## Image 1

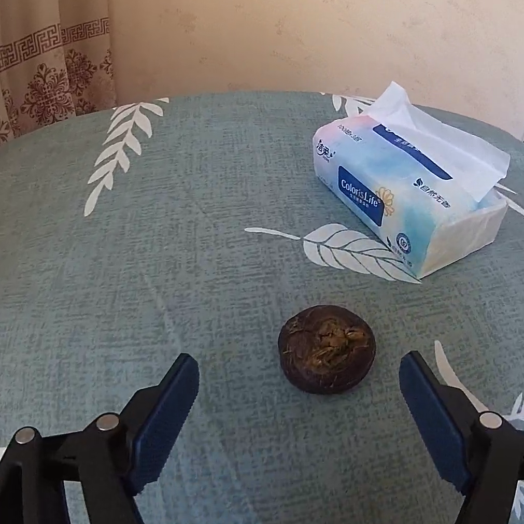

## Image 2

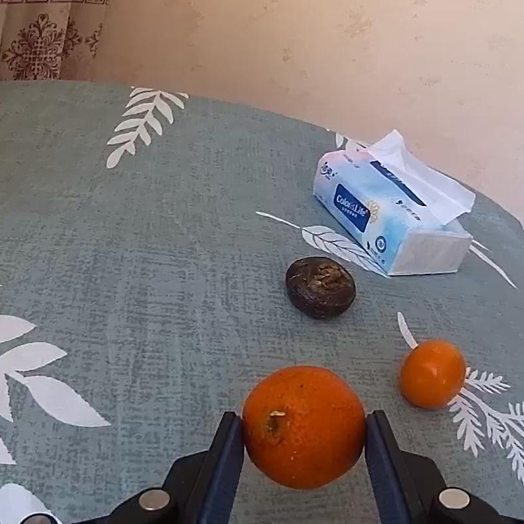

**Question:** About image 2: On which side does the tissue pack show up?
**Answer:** right

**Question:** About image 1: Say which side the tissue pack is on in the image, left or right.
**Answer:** right

